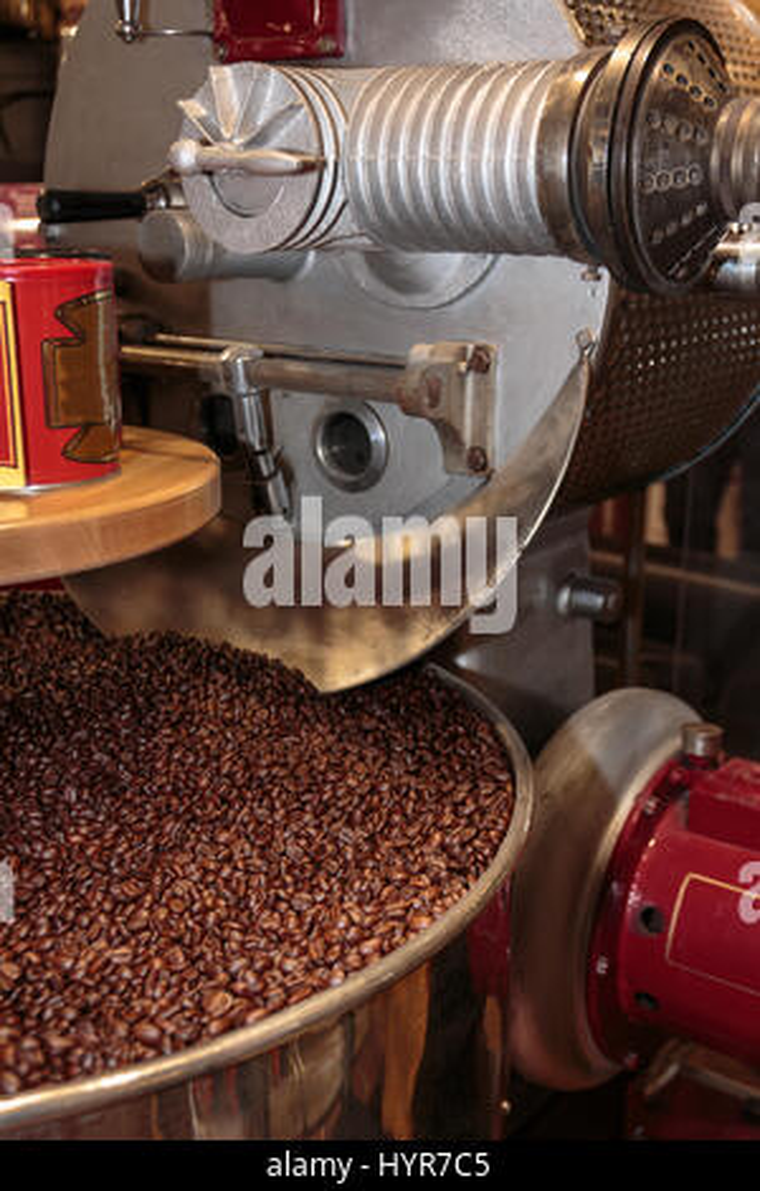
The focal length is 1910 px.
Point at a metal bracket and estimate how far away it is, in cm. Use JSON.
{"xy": [355, 378], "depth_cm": 160.1}
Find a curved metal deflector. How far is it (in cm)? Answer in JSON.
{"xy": [330, 629], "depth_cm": 177.0}
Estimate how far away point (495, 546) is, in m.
1.618
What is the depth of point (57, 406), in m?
1.393
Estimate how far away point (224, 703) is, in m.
1.748
